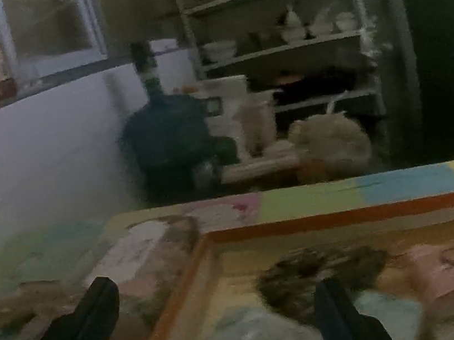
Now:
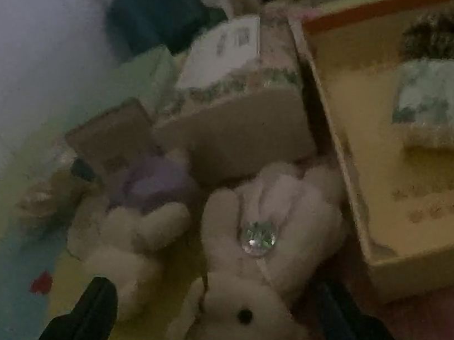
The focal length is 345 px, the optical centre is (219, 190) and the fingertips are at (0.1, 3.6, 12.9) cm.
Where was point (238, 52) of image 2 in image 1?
[127, 267]
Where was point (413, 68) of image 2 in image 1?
[235, 314]
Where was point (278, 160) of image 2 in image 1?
out of view
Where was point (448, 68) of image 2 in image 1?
[259, 320]
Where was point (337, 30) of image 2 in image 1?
[238, 243]
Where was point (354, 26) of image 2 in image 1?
[251, 240]
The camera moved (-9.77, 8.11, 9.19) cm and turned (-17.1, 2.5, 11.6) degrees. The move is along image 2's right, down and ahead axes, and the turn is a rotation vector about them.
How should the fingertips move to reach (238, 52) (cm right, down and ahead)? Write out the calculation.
In image 1: (127, 267)
Lens distortion: too large to triangulate
Depth ≈ 19.9 cm
Right of the camera ≈ 1.2 cm
Down from the camera ≈ -8.5 cm
From the fingertips = (right, down, depth) − fingertips = (1.2, -8.5, 19.9) − (0.1, 3.6, 12.9) = (1.1, -12.1, 7.0) cm
Between the fingers? no
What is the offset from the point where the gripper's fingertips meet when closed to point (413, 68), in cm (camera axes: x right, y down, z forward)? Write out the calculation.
In image 1: (235, 314)
Lens distortion: too large to triangulate
Depth ≈ 16.2 cm
Right of the camera ≈ 10.9 cm
Down from the camera ≈ -6.9 cm
From the fingertips = (right, down, depth) − fingertips = (10.9, -6.9, 16.2) − (0.1, 3.6, 12.9) = (10.8, -10.5, 3.3) cm
Between the fingers? no
